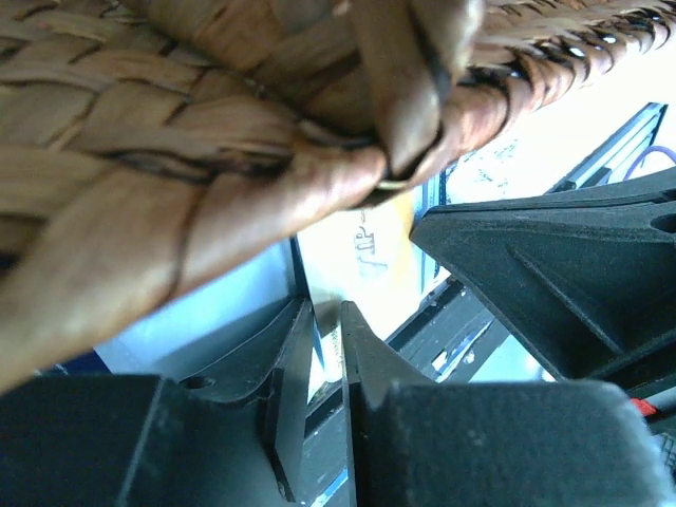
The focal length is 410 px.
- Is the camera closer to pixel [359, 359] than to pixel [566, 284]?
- Yes.
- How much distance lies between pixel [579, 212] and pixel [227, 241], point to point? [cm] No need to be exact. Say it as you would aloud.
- Thirteen centimetres.
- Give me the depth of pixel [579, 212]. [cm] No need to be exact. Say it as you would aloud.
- Thirteen centimetres.
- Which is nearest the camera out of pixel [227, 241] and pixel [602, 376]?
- Pixel [227, 241].
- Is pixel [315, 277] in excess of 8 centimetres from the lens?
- Yes.
